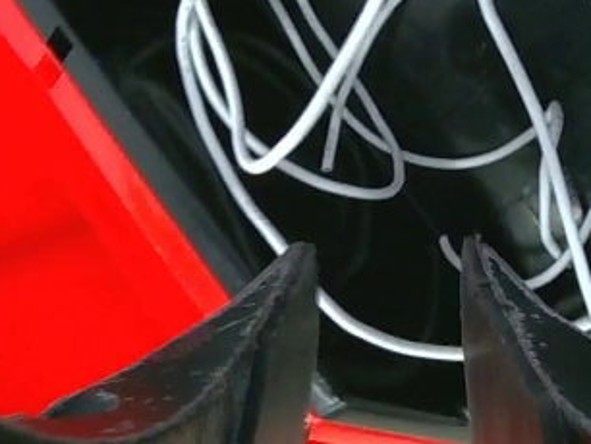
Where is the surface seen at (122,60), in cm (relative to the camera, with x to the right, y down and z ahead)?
(-4.1, -3.9, 18.7)

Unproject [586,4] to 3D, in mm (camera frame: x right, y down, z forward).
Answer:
(75, -57, 185)

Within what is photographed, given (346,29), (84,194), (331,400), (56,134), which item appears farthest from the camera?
(84,194)

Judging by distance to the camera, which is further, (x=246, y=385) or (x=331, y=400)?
(x=331, y=400)

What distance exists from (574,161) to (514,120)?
0.066 feet

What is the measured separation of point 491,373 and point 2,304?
0.209 meters

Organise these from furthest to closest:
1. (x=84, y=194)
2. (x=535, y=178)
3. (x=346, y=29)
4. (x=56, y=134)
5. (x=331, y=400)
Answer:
1. (x=84, y=194)
2. (x=56, y=134)
3. (x=346, y=29)
4. (x=535, y=178)
5. (x=331, y=400)

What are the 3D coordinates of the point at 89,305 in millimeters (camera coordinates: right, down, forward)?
(-74, 30, 293)

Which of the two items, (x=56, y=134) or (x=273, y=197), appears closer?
(x=273, y=197)

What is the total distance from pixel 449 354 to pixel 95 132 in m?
0.098

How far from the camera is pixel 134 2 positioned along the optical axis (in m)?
0.197

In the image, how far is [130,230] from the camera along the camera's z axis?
0.987ft

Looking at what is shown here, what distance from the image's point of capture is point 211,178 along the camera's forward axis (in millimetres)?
184

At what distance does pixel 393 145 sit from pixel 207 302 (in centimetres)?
7.4

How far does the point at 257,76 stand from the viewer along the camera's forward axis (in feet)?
0.754

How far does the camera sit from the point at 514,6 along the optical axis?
0.196 metres

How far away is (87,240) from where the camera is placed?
0.307m

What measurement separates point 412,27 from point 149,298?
0.152 meters

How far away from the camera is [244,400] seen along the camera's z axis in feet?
0.269

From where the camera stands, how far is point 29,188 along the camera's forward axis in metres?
0.285

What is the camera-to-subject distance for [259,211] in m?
0.179

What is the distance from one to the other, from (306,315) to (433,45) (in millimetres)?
114

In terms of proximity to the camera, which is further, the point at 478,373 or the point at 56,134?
the point at 56,134
